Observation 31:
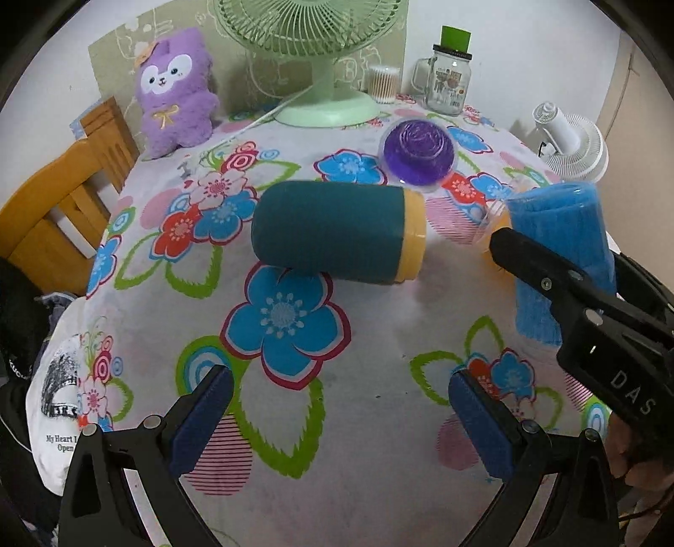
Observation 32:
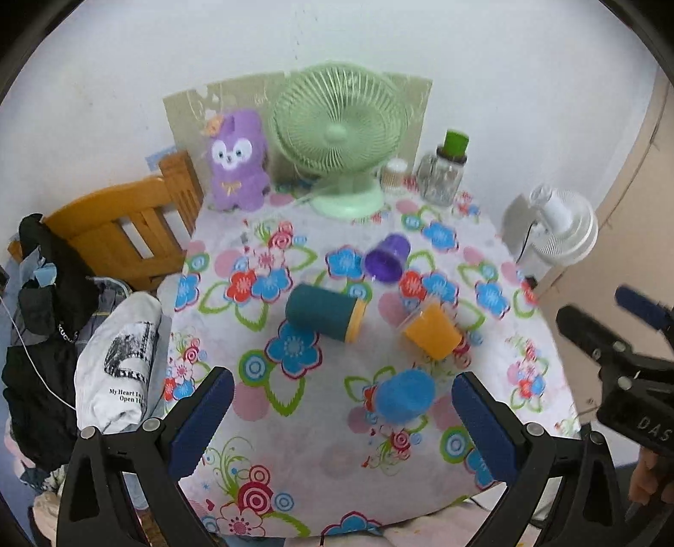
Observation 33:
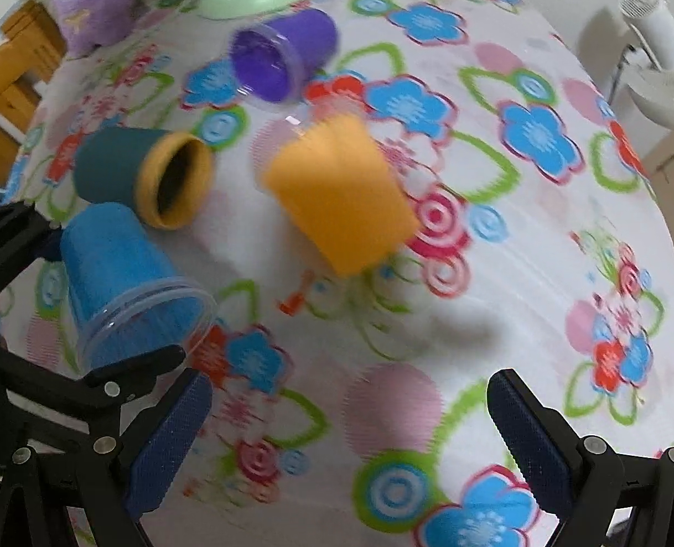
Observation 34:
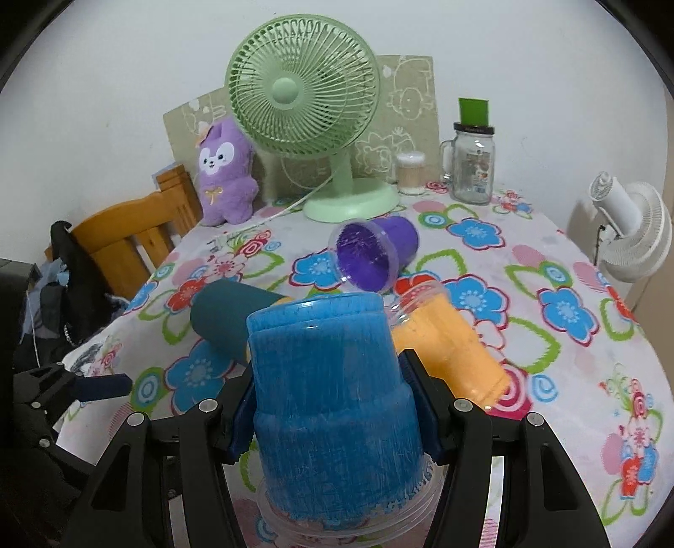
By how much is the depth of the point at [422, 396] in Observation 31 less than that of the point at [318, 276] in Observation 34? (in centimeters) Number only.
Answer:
15.2
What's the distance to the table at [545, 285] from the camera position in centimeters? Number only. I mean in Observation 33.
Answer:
19.5
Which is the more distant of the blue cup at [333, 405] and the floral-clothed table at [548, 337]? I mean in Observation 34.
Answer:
floral-clothed table
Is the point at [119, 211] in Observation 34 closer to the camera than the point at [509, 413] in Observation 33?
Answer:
no
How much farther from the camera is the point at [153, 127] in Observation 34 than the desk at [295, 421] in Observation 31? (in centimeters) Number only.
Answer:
28.3
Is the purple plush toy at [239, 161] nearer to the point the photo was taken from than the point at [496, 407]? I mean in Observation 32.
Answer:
no
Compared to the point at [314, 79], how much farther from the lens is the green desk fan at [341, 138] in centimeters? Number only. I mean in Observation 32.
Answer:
6.4
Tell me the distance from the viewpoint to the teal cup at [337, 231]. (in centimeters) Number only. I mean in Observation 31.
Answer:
14.8
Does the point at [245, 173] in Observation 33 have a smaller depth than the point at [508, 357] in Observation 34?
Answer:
no
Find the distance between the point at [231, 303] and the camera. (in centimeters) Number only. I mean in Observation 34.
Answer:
19.6
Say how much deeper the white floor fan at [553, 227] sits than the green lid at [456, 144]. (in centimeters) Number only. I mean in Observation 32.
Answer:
16.4
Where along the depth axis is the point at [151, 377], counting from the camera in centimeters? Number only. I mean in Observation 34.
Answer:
21.1
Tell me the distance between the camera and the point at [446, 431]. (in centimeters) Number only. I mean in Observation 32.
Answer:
30.1
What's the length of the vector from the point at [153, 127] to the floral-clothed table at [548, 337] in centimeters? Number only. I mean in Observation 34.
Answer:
80.9
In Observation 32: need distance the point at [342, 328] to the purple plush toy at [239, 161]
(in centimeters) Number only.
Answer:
39.6
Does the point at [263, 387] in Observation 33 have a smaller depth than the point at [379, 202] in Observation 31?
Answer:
no
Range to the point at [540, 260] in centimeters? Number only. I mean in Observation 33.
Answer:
20.0
